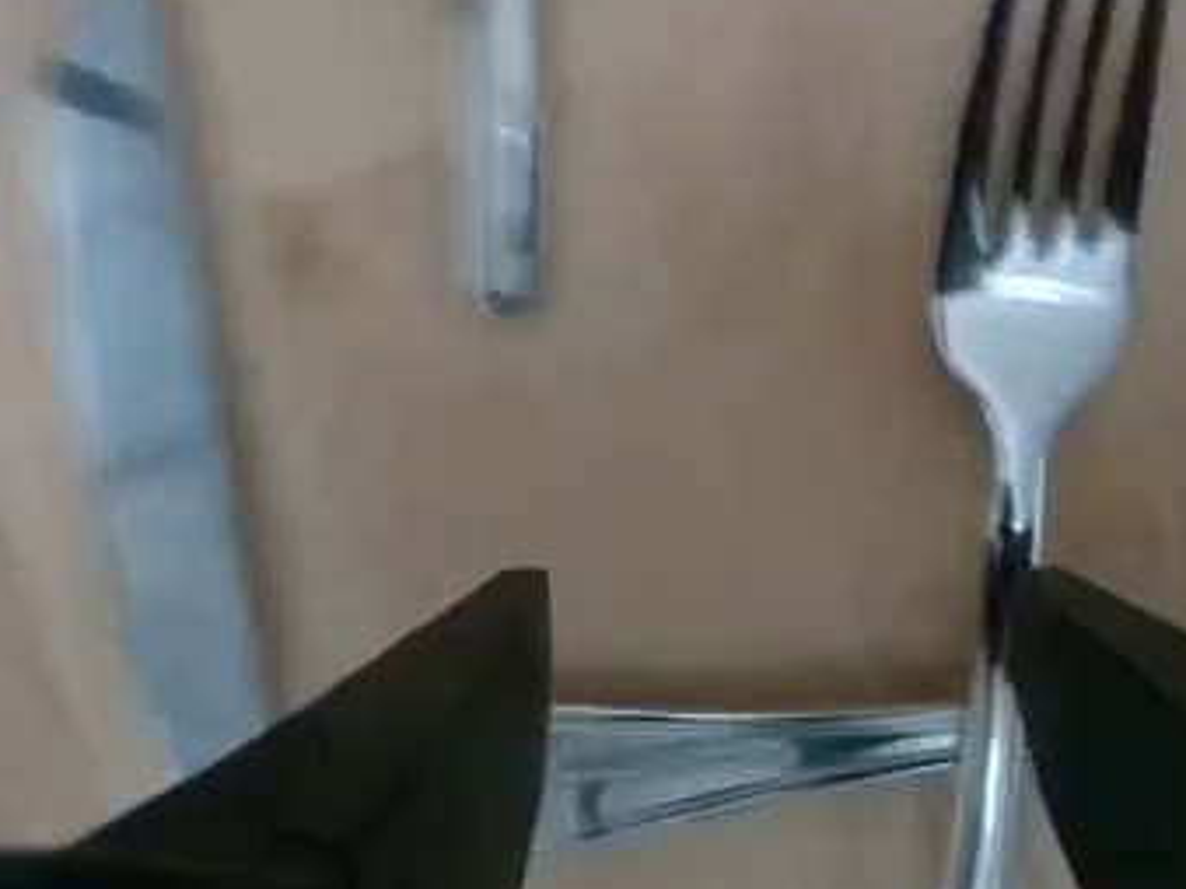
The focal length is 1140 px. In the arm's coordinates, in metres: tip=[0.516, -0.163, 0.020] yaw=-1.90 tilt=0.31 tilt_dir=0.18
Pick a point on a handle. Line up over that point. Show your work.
Handle: at (722, 757)
Spot straight below the gripper: (794, 575)
Offset right in the image ≈ -0.007 m
Offset up in the image ≈ -0.022 m
Image right, in the arm's axes = (cos(yaw), sin(yaw)) = (cos(-1.90), sin(-1.90)) = (-0.323, -0.946)
Image up, in the arm's axes = (-sin(yaw), cos(yaw)) = (0.946, -0.323)
Move = offset right * image right + offset up * image up = -0.007 * (-0.323, -0.946) + (-0.022) * (0.946, -0.323) = (-0.019, 0.014) m
New position = tip + move = (0.516, -0.163) + (-0.019, 0.014) = (0.497, -0.149) m
Length of the move = sqrt((-0.019)^2 + 0.014^2) = 0.024 m
Lined up before moving (within 0.02 m)? 0.024 >= 0.02, so no
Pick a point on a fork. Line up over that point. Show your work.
Fork: at (1040, 313)
Spot straight below the gripper: (794, 575)
Offset right in the image ≈ 0.026 m
Offset up in the image ≈ 0.030 m
Image right, in the arm's axes = (cos(yaw), sin(yaw)) = (cos(-1.90), sin(-1.90)) = (-0.323, -0.946)
Image up, in the arm's axes = (-sin(yaw), cos(yaw)) = (0.946, -0.323)
Move = offset right * image right + offset up * image up = 0.026 * (-0.323, -0.946) + 0.030 * (0.946, -0.323) = (0.020, -0.034) m
New position = tip + move = (0.516, -0.163) + (0.020, -0.034) = (0.536, -0.197) m
Length of the move = sqrt(0.020^2 + (-0.034)^2) = 0.039 m
Lined up before moving (within 0.02 m)? 0.039 >= 0.02, so no
